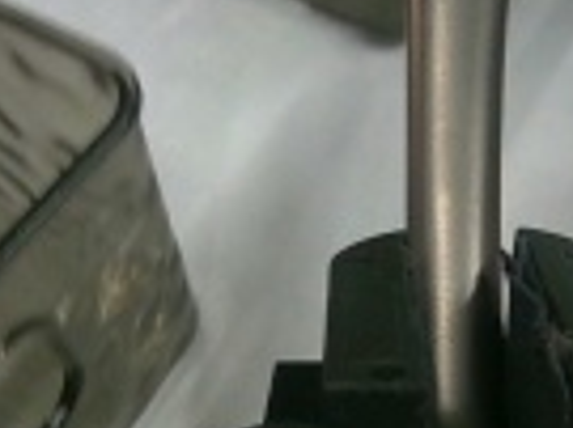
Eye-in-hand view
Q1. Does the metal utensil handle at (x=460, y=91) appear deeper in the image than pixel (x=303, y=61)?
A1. no

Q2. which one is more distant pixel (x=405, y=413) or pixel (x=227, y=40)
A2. pixel (x=227, y=40)

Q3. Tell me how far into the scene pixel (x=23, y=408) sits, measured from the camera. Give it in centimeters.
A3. 15.0

